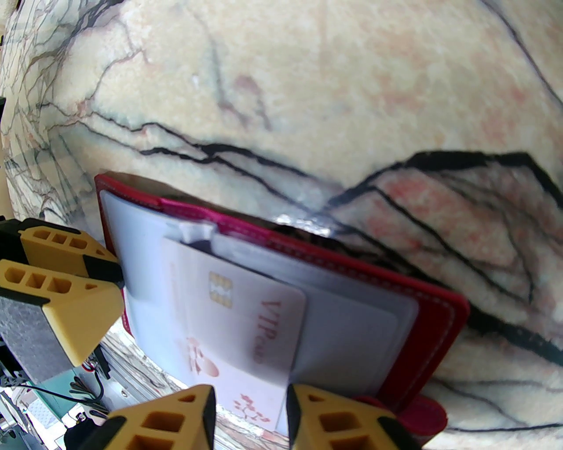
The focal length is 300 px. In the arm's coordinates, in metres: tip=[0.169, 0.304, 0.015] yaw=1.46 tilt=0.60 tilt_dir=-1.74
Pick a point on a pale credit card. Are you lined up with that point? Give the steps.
Pale credit card: pixel (245, 316)
Spot straight below the gripper: (267, 366)
Offset right in the picture ≈ -0.008 m
Offset up in the picture ≈ 0.019 m
Picture right, in the arm's axes = (cos(yaw), sin(yaw)) = (cos(1.46), sin(1.46)) = (0.111, 0.994)
Picture up, in the arm's axes = (-sin(yaw), cos(yaw)) = (-0.994, 0.111)
Move = offset right * picture right + offset up * picture up = -0.008 * (0.111, 0.994) + 0.019 * (-0.994, 0.111) = (-0.020, -0.006) m
Target = tip + move = (0.169, 0.304) + (-0.020, -0.006) = (0.149, 0.298) m
Distance to move = sqrt((-0.020)^2 + (-0.006)^2) = 0.021 m
Lined up (within 0.02 m)? 0.021 >= 0.02, so no
